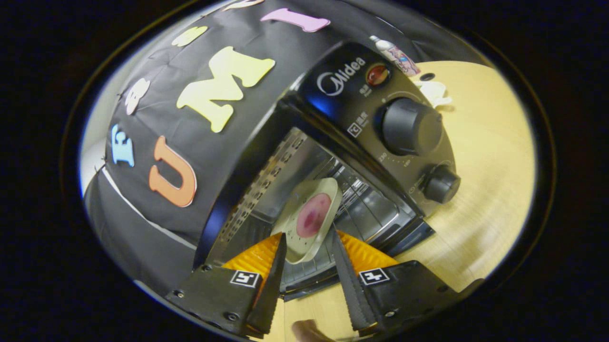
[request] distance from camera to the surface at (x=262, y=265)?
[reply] 79 mm
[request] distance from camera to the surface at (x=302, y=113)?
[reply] 72 mm
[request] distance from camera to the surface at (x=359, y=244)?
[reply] 106 mm
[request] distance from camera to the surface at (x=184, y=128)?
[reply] 375 mm
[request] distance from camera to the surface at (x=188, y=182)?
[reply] 442 mm
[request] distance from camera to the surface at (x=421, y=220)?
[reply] 122 mm
